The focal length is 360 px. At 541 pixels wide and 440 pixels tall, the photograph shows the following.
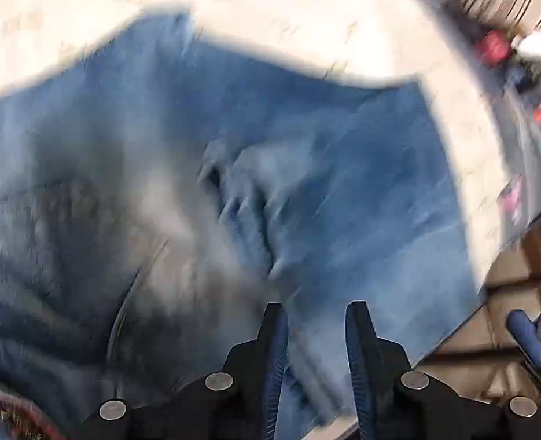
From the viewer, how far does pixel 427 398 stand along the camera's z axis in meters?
0.065

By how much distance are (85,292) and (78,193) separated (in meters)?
0.051

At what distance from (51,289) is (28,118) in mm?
93

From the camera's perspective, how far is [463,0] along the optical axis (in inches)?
19.21

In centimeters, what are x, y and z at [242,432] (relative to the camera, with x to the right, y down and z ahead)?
(-0.7, 4.5, 6.8)

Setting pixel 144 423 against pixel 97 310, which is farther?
pixel 97 310

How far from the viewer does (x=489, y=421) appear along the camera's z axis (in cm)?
5.9

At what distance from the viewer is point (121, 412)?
0.069 metres

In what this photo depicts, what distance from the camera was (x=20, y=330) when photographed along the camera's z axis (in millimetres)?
138

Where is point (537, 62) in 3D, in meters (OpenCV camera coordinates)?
(0.527, -0.321, 0.524)

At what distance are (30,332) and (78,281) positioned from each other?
37 millimetres

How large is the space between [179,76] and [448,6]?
524 mm

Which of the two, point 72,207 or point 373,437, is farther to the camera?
point 72,207

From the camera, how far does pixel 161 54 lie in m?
0.207

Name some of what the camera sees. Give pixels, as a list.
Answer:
- blue jeans [172,197]

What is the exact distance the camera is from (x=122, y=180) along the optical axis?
0.184 metres

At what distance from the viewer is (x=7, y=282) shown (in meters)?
0.140
